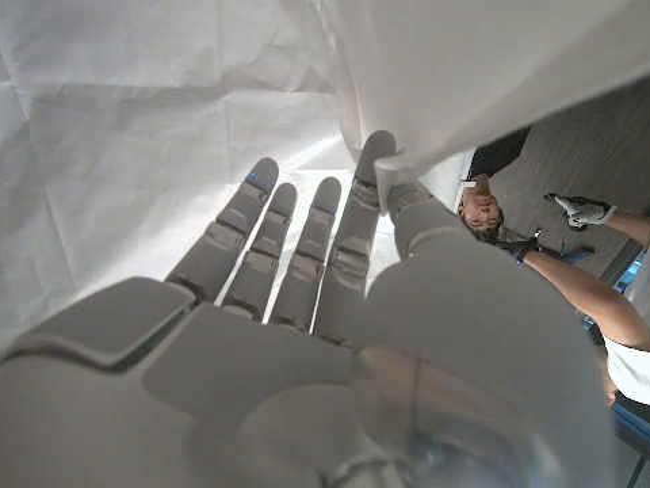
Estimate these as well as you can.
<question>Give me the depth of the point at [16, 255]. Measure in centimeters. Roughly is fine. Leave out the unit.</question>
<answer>39</answer>
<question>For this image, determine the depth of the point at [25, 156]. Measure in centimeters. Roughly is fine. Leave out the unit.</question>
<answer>36</answer>
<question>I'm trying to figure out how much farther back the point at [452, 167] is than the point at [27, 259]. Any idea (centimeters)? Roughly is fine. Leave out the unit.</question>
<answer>48</answer>
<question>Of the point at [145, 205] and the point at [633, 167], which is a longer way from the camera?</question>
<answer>point at [633, 167]</answer>
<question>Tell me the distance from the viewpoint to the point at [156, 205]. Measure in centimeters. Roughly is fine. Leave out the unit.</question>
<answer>44</answer>
